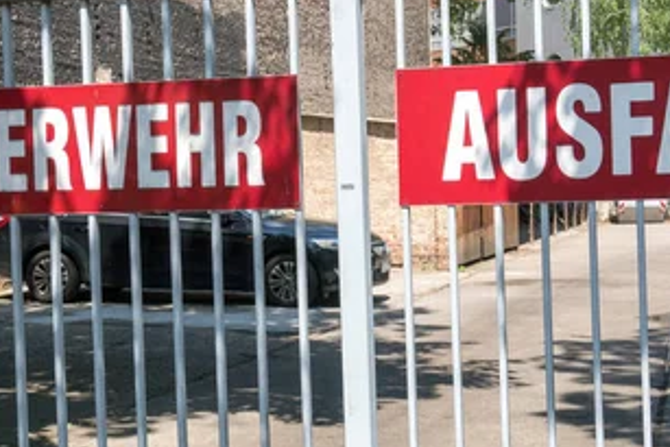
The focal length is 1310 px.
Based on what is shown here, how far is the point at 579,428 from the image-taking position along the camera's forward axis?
847cm

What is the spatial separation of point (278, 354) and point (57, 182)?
7.77 m

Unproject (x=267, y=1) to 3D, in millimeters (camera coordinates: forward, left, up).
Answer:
(27637, 1417, 4676)

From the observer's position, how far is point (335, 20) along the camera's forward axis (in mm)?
4533

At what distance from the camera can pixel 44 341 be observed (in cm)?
1324

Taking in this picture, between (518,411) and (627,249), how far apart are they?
19.3m

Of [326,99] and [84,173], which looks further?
[326,99]

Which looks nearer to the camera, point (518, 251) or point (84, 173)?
point (84, 173)

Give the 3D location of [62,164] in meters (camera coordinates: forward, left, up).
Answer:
(4.80, 0.99, 0.21)

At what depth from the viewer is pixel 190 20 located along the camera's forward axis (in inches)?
941

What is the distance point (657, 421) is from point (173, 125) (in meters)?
4.88

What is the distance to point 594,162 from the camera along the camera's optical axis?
4.25 m

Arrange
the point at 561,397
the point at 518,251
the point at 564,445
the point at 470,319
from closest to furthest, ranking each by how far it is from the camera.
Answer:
the point at 564,445, the point at 561,397, the point at 470,319, the point at 518,251

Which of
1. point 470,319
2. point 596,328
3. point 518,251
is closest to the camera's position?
point 596,328

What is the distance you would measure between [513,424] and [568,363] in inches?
115

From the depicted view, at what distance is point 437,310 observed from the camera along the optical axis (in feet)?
55.3

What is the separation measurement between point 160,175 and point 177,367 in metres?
0.68

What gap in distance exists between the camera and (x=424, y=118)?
4415mm

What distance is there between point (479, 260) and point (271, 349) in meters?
13.9

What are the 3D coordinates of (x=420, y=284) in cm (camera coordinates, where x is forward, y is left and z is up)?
(2075, -135, -97)

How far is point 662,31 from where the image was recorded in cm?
3418

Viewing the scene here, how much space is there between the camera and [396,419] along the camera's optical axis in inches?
356

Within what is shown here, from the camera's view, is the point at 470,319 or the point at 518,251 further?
the point at 518,251
